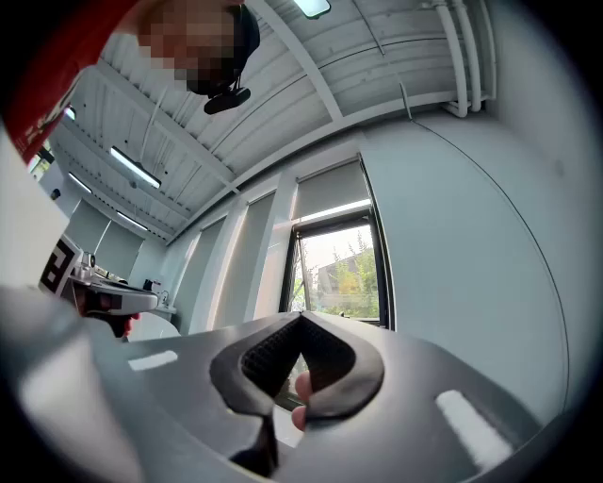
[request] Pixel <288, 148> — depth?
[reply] about 1.41 meters
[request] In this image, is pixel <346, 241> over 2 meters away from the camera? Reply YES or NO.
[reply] NO
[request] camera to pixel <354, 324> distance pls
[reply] about 0.08 meters
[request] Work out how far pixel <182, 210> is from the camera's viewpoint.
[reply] about 2.91 meters
